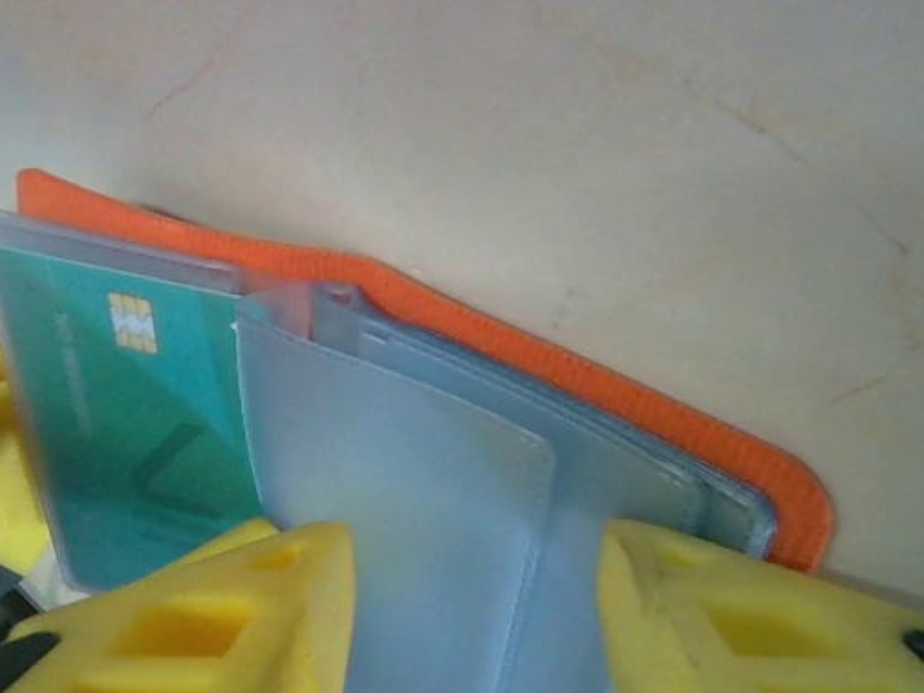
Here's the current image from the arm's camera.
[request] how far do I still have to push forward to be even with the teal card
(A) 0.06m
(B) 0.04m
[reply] (B)
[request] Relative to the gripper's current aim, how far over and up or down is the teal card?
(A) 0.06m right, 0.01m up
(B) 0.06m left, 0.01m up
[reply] (B)
